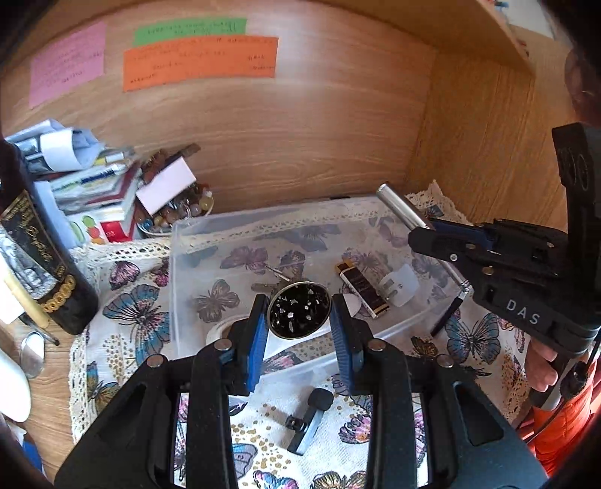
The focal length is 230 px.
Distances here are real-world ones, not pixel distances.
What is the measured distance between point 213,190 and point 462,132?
439mm

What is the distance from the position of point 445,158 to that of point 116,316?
551 millimetres

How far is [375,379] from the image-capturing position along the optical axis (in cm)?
6.6

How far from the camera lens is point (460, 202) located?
1.142 ft

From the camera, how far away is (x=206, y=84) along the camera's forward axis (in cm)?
22.6

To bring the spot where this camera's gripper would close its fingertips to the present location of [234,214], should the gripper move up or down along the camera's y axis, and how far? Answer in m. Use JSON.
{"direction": "up", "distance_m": 0.062}

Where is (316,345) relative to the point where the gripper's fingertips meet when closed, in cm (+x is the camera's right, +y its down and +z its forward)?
(1.5, 5.9, 6.5)

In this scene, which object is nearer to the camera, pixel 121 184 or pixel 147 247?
pixel 121 184

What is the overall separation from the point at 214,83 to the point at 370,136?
27.9cm

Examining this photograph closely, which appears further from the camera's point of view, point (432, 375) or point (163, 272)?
point (163, 272)

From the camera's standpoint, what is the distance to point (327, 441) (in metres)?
0.13

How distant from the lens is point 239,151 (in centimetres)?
30.9

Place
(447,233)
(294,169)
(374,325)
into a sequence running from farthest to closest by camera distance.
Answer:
(294,169), (374,325), (447,233)

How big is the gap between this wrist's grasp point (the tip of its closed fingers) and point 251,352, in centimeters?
5.7

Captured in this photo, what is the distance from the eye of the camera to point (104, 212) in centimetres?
17.5

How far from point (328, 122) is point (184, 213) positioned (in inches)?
10.01

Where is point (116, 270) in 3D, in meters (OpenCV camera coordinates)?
(-0.212, 0.031, 0.201)

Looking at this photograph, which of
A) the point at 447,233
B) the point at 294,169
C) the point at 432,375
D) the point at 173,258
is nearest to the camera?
the point at 432,375

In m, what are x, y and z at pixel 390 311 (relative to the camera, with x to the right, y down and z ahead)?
(0.098, 0.074, 0.232)

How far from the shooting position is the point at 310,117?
316mm

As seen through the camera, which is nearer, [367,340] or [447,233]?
[367,340]

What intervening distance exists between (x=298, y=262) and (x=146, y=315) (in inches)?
7.15

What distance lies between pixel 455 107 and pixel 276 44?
1.068 feet

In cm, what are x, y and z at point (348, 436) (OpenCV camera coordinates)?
(3.7, 15.4, 13.3)

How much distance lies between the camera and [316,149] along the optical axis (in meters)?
0.36

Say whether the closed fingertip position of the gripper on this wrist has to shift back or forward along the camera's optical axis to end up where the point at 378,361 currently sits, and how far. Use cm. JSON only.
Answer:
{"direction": "back", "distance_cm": 6.2}

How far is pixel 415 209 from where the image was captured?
153 mm
